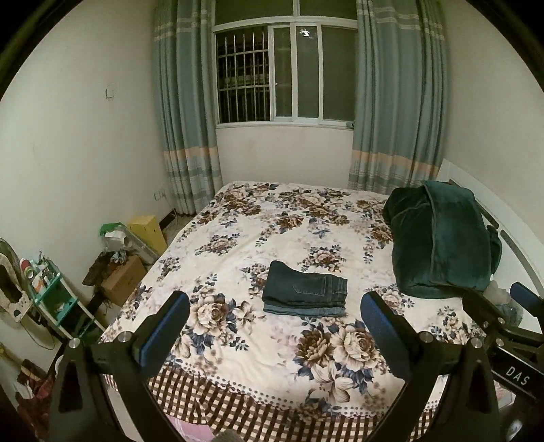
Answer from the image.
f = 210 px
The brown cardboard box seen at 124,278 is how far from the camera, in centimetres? About 125.4 centimetres
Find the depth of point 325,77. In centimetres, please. About 142.3 centimetres
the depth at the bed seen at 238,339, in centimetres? About 66.3 centimetres
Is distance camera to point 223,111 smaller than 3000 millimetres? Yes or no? Yes
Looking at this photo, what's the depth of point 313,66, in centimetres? About 139.1 centimetres
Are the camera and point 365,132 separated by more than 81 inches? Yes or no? No
